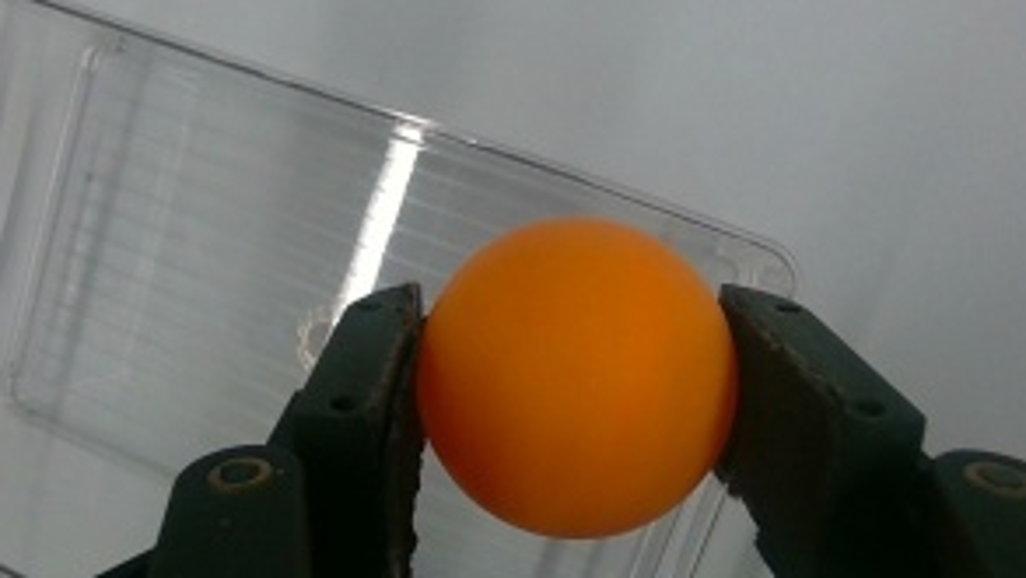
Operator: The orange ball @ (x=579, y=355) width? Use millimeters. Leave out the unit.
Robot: 35
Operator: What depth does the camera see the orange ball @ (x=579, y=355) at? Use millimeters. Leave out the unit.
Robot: 76
